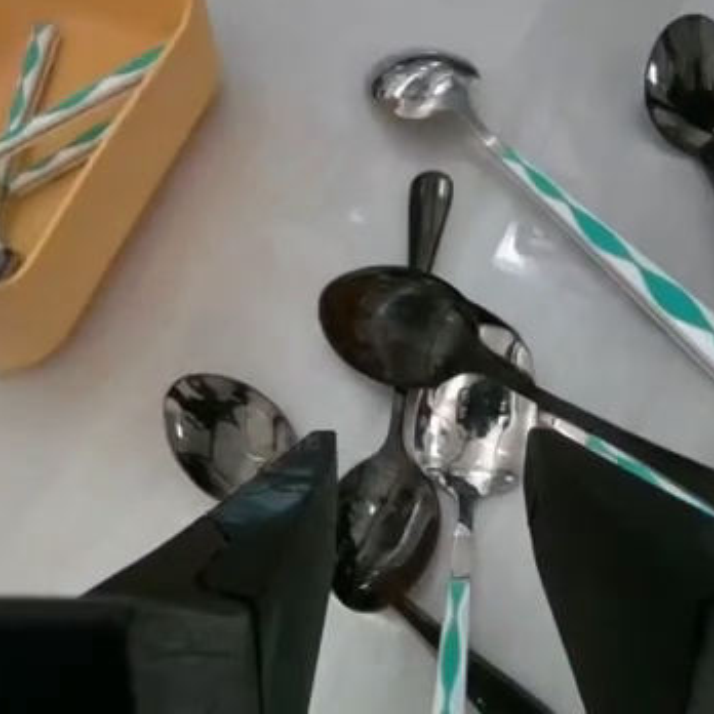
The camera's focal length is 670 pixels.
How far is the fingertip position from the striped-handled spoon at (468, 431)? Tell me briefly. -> That's about 12.6 centimeters.
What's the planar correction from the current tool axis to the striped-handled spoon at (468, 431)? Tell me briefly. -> It's 2.7 centimeters to the right and 5.1 centimeters down.
